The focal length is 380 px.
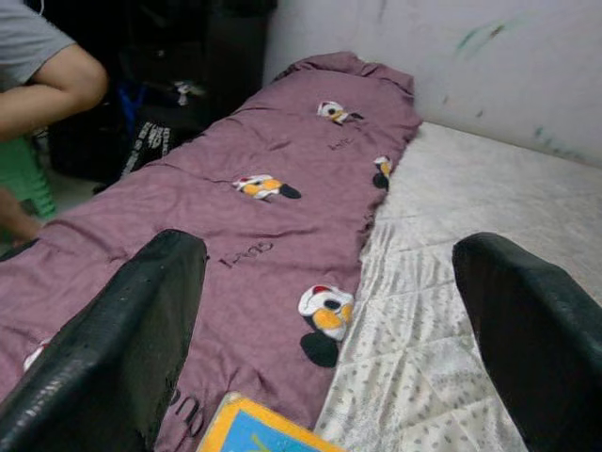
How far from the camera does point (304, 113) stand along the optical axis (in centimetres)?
106.2

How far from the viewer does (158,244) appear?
83 millimetres

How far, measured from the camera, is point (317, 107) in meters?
1.09

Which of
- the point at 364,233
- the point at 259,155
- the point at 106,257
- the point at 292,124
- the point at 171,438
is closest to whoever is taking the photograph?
the point at 171,438

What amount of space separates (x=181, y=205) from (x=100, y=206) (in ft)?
0.42

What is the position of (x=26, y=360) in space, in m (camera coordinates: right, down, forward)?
(-0.282, 0.141, 0.392)

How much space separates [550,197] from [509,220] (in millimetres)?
215

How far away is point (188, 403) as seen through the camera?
0.36 metres

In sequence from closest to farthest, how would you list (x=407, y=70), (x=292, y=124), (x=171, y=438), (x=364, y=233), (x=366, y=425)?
(x=171, y=438)
(x=366, y=425)
(x=364, y=233)
(x=292, y=124)
(x=407, y=70)

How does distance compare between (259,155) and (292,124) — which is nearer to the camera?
(259,155)

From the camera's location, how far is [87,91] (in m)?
0.98

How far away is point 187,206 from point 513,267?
0.63 metres

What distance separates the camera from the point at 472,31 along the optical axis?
1.13m

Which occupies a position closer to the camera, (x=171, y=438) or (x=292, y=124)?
(x=171, y=438)

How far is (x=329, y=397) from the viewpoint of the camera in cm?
44.0

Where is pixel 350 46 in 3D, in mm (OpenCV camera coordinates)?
(153, -574, 1268)

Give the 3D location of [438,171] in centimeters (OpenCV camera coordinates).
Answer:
(33.8, -12.4, 96.8)

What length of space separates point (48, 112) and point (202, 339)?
0.83 metres

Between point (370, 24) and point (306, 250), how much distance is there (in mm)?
926

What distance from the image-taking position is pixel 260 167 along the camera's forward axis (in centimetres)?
81.7

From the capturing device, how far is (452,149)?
109.9cm

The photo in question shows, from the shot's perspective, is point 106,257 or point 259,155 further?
point 259,155

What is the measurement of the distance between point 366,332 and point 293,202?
0.29 metres
